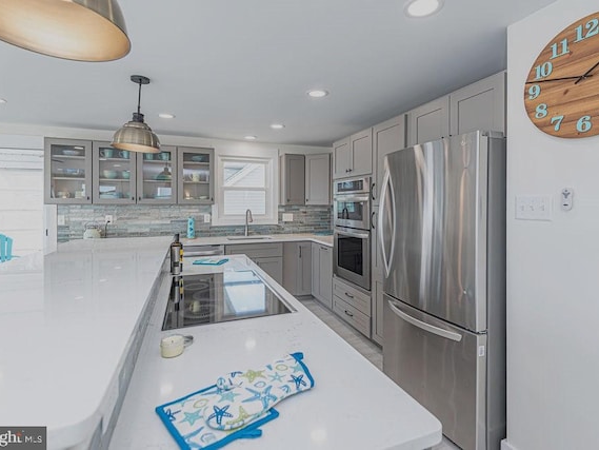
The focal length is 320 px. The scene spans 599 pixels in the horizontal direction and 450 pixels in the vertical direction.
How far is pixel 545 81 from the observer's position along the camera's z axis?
1.38m

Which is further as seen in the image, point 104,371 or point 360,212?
point 360,212

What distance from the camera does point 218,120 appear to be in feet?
11.2

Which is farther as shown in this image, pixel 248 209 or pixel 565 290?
pixel 248 209

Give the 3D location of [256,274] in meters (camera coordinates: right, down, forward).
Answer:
(-0.28, 0.33, 2.13)

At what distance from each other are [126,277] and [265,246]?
2.81 m

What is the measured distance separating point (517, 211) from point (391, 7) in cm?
113

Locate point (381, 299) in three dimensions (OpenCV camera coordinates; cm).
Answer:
(73, 67, 282)

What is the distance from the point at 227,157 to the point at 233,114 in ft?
4.33

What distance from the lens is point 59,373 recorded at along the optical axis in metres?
0.54

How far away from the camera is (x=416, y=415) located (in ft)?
2.39

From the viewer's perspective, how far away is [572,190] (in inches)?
51.4

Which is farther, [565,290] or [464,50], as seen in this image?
[464,50]

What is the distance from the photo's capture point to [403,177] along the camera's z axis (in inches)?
79.8

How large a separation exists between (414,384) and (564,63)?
1.84m

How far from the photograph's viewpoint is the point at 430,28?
1.61 meters

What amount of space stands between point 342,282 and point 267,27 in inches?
101

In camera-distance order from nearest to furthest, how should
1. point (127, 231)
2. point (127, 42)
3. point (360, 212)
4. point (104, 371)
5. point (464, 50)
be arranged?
point (104, 371) → point (127, 42) → point (464, 50) → point (360, 212) → point (127, 231)

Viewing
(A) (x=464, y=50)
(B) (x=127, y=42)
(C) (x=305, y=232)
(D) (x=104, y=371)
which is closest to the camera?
(D) (x=104, y=371)

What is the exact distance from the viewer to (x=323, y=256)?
4.02 metres

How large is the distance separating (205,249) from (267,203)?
1.23m

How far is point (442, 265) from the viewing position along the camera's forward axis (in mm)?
1715

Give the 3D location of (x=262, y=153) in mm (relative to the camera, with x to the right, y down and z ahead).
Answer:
(-522, -1026, 4600)
